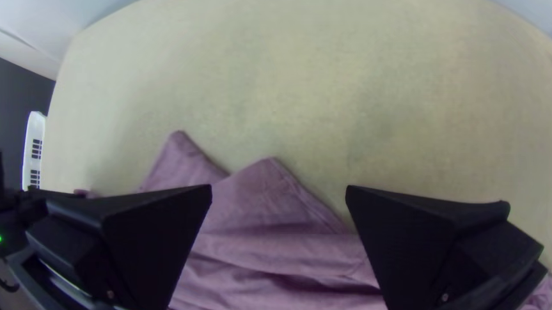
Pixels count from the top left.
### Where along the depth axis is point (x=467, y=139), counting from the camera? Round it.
11 cm

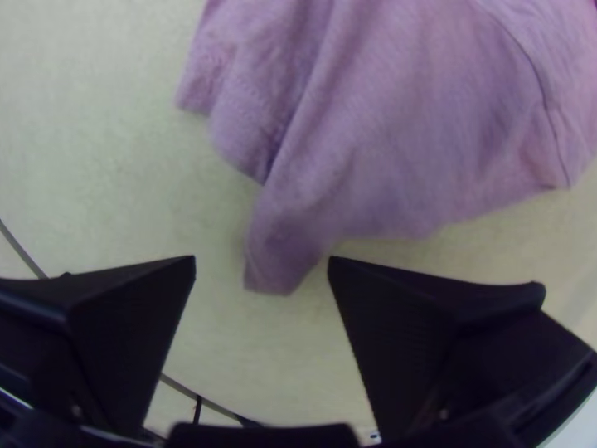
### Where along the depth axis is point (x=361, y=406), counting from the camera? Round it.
20 cm

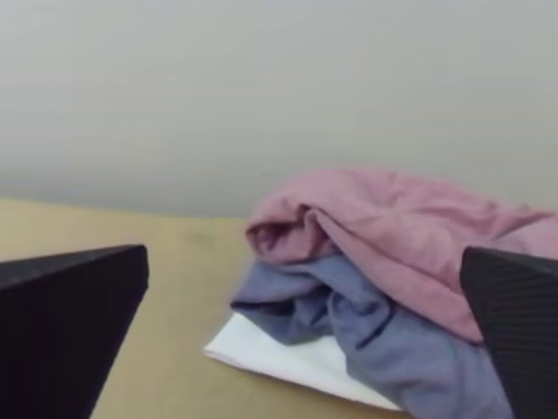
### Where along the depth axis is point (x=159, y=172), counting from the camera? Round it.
59 cm

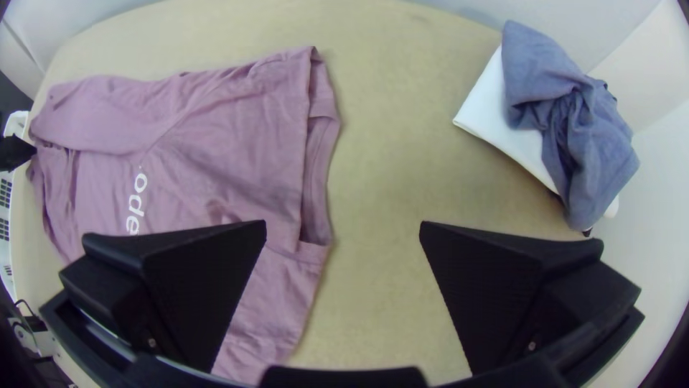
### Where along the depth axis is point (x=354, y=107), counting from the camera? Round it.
24 cm

